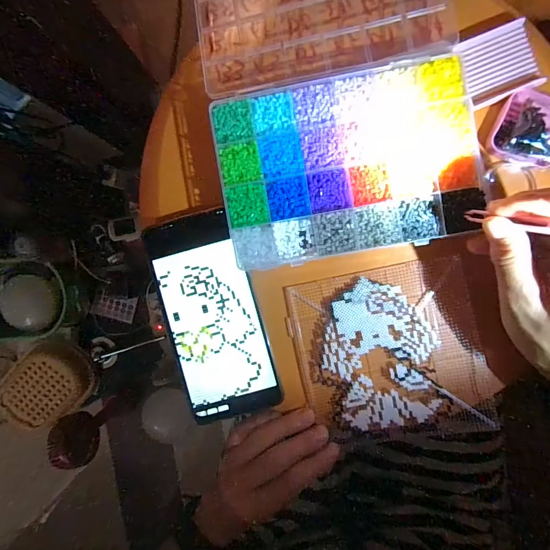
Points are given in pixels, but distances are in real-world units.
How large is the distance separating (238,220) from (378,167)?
113 mm

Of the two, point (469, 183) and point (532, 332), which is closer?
point (532, 332)

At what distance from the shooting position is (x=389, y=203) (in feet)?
0.79

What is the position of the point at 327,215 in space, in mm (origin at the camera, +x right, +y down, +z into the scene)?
(40, -45, 244)

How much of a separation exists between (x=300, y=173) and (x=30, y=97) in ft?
1.27

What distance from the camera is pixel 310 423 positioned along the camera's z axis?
264 millimetres

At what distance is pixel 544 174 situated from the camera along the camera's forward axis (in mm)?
245

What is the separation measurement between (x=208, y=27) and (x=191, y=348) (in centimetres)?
25.9

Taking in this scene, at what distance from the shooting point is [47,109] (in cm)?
42.5

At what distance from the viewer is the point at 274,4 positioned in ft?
0.84

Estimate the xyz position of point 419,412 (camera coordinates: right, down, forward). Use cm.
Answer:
(11.6, 11.0, 25.8)

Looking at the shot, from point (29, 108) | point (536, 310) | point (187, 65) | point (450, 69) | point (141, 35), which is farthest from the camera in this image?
point (141, 35)

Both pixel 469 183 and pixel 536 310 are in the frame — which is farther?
pixel 469 183

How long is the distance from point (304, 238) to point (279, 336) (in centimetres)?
8.5

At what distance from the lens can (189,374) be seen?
26.2 cm

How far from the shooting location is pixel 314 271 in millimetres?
273

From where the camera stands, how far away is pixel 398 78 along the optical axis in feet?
0.78

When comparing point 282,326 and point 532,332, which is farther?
point 282,326

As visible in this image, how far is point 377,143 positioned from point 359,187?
0.04 m

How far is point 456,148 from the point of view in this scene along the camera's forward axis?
0.774ft

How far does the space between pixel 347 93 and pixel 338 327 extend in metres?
0.18

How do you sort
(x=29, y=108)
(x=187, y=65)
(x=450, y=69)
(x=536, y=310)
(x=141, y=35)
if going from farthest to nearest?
1. (x=141, y=35)
2. (x=29, y=108)
3. (x=187, y=65)
4. (x=450, y=69)
5. (x=536, y=310)

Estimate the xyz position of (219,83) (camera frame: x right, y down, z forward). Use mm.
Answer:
(-43, -147, 248)
